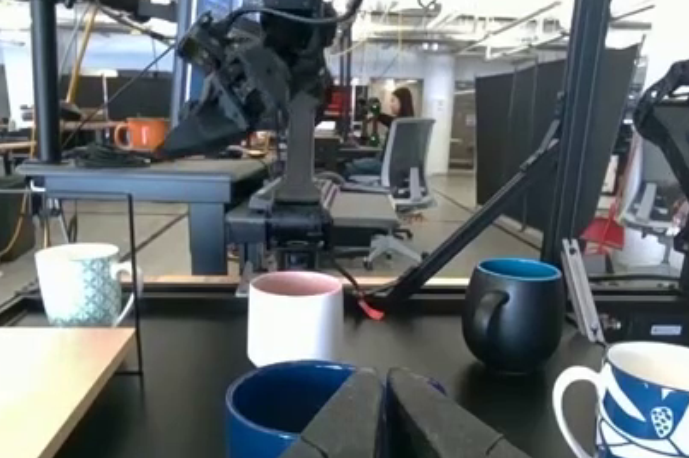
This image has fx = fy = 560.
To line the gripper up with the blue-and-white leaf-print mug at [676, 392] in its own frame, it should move 185 millimeters to the right and 104 millimeters down.
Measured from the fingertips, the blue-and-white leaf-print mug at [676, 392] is 277 millimeters away.
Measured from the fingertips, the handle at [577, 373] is 313 millimeters away.
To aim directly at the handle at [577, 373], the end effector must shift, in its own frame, down.
